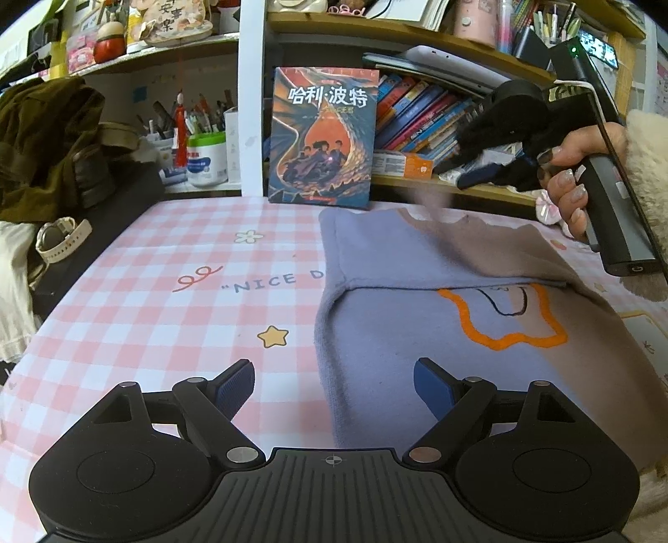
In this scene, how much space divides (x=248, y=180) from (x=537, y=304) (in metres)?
0.468

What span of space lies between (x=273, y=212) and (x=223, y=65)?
48.0cm

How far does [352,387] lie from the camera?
0.208m

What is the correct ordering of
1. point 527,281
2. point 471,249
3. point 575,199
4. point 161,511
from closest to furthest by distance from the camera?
point 161,511 < point 575,199 < point 527,281 < point 471,249

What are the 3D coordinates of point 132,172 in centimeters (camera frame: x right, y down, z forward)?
(-36.8, -21.1, 45.1)

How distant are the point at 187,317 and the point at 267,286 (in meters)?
0.086

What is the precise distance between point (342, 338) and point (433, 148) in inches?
19.69

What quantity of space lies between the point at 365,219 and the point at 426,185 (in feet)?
0.681

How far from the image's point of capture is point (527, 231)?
43.1cm

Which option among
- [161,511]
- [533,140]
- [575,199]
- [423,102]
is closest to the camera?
[161,511]

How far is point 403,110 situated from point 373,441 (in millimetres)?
565

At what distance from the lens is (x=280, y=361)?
233 mm

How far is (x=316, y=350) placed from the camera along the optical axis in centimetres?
24.3

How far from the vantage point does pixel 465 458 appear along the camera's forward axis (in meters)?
0.056

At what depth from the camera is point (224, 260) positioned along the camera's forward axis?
344 mm

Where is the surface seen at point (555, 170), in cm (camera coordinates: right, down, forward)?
(17.6, -9.4, 19.0)

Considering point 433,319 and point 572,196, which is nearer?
point 572,196

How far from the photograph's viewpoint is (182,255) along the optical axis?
34.8 centimetres

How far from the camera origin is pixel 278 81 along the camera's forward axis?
410 mm

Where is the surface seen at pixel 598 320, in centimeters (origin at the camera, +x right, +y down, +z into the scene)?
(32.4, 3.9, 28.1)

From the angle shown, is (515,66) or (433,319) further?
(515,66)

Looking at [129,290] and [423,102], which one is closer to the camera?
[129,290]

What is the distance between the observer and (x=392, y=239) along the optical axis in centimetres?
37.7
